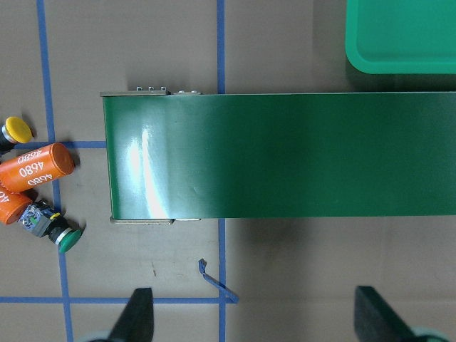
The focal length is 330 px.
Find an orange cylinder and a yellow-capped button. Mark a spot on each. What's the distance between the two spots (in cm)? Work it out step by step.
Orange cylinder: at (50, 163), depth ≈ 42.8 cm
Yellow-capped button: at (18, 130), depth ≈ 44.4 cm
Difference in the image plane ≈ 7.0 cm
Depth difference = 44.4 − 42.8 = 1.6 cm
Straight-line distance = √(difference in the image plane² + depth difference²) = √(7.0² + 1.6²) = 7.2 cm
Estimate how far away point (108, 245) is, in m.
0.494
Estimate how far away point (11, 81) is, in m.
0.455
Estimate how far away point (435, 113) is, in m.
0.387
